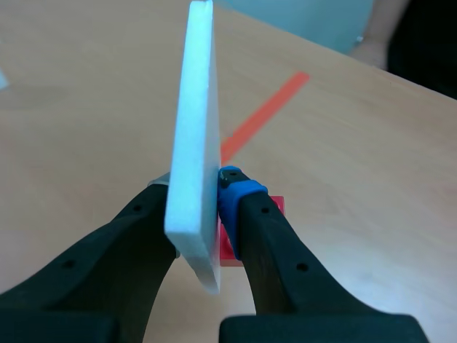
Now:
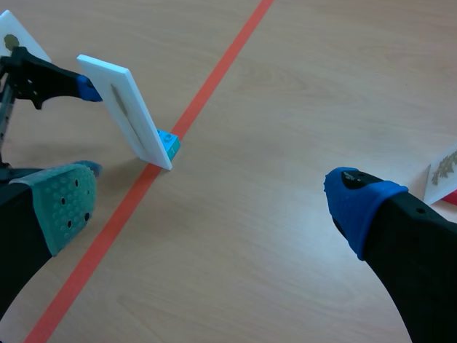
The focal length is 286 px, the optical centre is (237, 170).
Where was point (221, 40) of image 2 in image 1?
[233, 113]
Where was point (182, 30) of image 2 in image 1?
hidden
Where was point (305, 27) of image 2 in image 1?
[341, 122]
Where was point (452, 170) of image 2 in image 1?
out of view
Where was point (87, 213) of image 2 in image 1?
on the gripper
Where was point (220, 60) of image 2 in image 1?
[225, 139]
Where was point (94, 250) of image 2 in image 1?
out of view
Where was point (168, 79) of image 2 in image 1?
[149, 149]
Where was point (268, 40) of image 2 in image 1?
[293, 128]
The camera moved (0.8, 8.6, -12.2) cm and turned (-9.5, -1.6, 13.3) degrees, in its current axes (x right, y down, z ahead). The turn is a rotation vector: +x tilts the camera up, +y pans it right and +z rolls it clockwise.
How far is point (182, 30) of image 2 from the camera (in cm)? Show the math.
In image 1: hidden, so can't triangulate
Depth ~ 48.6 cm
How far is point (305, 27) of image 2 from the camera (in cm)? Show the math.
In image 1: (341, 122)
Lens distortion: small
With the camera's turn undone = (341, 122) rotated by (9.5, 1.6, -13.3) degrees = (335, 45)
Disparity in x = 335 - 305 = 30 px
Pixels from centre = 335 - 237 = 98 px
Depth = (focal length * move right - pixels from centre * move ahead) / disparity = (286 * 0.8 - 98 * (-12.2)) / 30 = (228.8 - (-1195.6)) / 30 = 1424.4 / 30 = 47.5 cm
